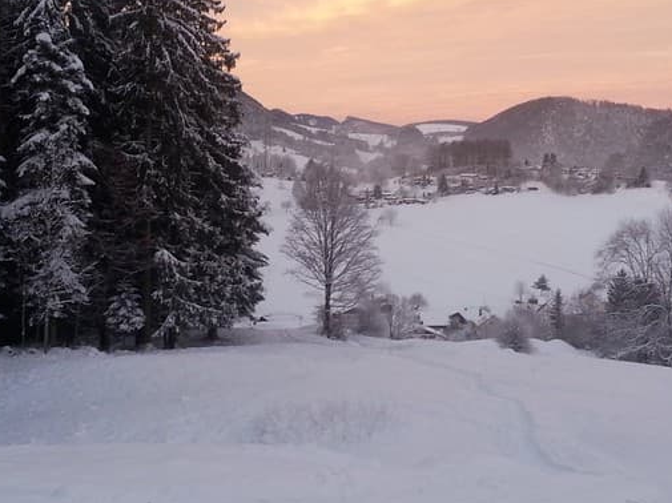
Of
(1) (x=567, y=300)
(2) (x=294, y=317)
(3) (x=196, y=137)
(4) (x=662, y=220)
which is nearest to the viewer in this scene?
(3) (x=196, y=137)

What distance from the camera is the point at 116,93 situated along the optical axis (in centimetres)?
2256

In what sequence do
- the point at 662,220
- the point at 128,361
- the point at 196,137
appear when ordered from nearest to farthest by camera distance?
the point at 128,361
the point at 196,137
the point at 662,220

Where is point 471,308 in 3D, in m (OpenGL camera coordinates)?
(15.19, -6.24, -71.69)

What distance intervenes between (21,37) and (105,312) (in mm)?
10336

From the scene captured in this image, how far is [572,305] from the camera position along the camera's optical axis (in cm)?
6773

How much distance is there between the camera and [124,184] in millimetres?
22214

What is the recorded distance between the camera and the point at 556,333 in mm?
62149

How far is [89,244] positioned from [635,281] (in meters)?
31.3

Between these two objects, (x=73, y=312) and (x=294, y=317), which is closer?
(x=73, y=312)

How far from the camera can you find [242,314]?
85.3 feet

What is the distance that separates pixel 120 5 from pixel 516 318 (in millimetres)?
49601

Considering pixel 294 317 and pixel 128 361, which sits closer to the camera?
pixel 128 361

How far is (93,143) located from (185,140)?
3.17 meters

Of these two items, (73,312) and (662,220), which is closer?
(73,312)

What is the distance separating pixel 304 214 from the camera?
3121 centimetres

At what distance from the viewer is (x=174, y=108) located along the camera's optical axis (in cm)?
2213

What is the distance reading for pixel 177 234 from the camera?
22.9 meters

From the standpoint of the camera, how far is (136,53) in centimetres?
2198

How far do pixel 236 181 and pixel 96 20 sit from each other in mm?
8151

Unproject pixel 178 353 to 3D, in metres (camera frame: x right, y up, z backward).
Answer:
(-5.13, -3.29, -21.04)

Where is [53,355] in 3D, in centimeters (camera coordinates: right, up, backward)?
(-936, -343, -2139)

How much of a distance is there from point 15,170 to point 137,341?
773 centimetres
